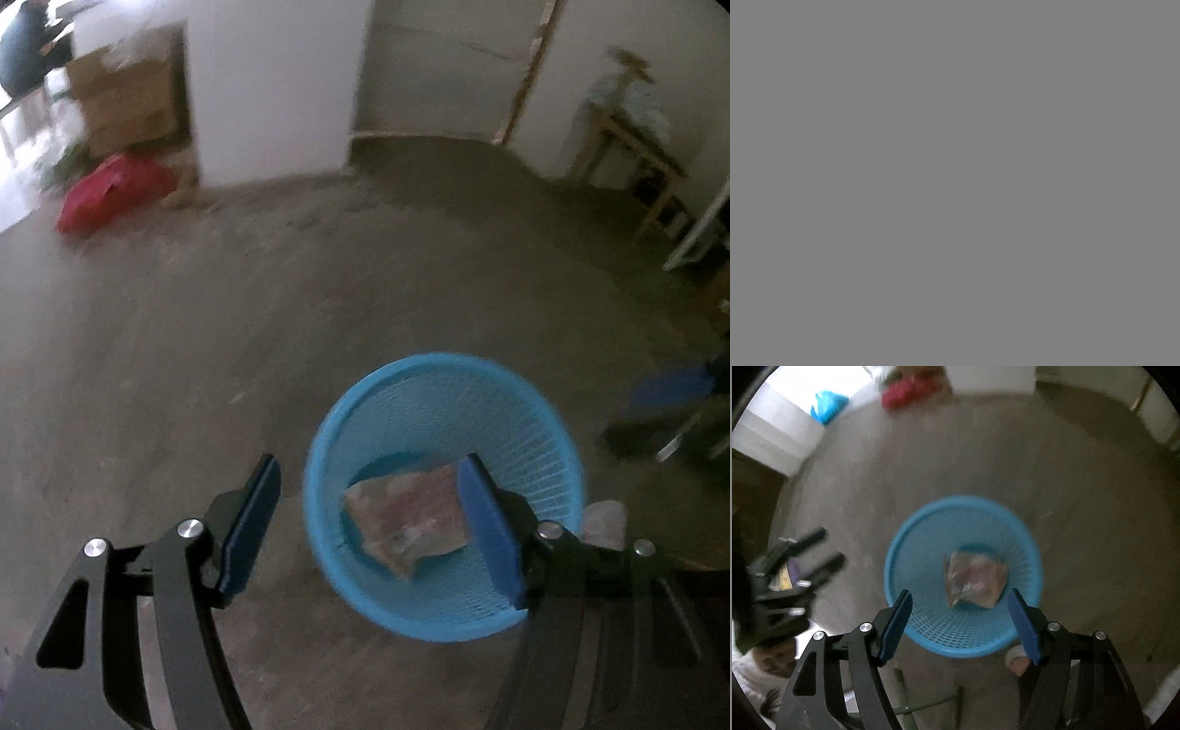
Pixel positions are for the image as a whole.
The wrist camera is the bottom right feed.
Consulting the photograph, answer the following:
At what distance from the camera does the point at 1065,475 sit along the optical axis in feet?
1.26

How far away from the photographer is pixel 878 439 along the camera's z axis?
567 millimetres

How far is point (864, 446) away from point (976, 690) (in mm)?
1009

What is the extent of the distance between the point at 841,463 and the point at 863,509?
1.284 ft

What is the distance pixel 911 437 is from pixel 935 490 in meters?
0.27

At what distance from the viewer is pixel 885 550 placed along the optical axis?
1.559 ft

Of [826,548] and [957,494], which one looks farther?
[826,548]

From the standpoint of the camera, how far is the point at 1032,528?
1.283 ft

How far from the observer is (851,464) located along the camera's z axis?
58.9 centimetres

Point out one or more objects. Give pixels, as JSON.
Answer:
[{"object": "pale crumpled scrap", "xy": [1016, 657]}, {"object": "round blue plastic lattice basket", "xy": [910, 546]}]

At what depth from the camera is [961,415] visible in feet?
1.59

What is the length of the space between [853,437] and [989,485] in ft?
2.62

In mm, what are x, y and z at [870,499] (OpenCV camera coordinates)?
(-314, -181, 519)

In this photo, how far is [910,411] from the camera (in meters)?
0.55

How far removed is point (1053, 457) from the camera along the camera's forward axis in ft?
1.30

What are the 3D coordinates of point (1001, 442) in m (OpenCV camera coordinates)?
(0.115, -0.329, 0.437)

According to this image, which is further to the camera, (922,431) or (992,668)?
(922,431)

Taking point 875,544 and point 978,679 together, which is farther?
point 875,544
